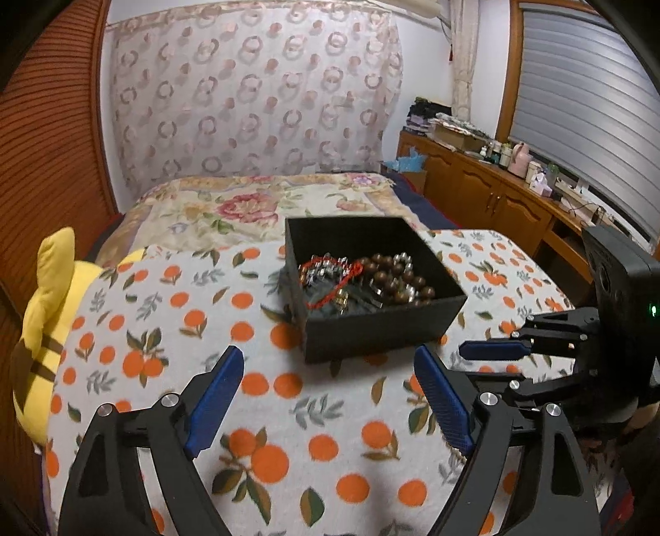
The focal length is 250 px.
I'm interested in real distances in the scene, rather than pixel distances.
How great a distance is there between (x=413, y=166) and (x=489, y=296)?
1.76 metres

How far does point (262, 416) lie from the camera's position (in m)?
0.15

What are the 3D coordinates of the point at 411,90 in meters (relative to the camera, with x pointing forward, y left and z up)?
(1.671, -0.709, 1.660)

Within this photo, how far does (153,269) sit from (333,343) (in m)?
0.23

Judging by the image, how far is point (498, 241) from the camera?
38.6 centimetres

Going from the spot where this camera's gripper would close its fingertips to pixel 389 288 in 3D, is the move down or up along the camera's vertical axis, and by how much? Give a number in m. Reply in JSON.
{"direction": "up", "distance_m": 0.028}

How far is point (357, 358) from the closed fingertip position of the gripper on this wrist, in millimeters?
74

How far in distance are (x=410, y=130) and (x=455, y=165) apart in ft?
2.22

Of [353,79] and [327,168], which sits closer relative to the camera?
[353,79]

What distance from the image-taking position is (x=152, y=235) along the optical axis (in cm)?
70.5

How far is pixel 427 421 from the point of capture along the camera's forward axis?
0.513 ft

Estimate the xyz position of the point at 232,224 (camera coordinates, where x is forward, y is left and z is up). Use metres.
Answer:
(0.858, 0.352, 0.204)

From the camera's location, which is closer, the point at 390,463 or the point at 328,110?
the point at 390,463

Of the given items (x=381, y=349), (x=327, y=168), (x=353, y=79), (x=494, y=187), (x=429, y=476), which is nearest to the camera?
(x=429, y=476)

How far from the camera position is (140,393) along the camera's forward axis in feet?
0.47

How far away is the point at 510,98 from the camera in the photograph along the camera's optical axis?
45.58 inches

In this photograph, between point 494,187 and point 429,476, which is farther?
point 494,187

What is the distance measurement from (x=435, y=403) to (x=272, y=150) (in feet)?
6.71

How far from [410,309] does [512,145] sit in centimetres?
205.9

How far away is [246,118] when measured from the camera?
152.5 cm

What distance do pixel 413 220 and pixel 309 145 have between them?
1.28m

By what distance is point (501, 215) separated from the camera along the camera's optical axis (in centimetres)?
120.4

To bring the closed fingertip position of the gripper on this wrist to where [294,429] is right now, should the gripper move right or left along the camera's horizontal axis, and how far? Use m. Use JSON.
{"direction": "left", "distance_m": 0.023}

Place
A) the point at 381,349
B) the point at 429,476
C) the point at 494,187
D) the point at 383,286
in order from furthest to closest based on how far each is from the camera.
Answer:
the point at 494,187 → the point at 383,286 → the point at 381,349 → the point at 429,476

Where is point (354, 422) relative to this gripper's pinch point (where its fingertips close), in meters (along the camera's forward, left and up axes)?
(0.024, -0.017, -0.063)

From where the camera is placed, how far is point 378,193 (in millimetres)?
1200

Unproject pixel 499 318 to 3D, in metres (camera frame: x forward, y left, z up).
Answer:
(0.241, -0.194, -0.044)
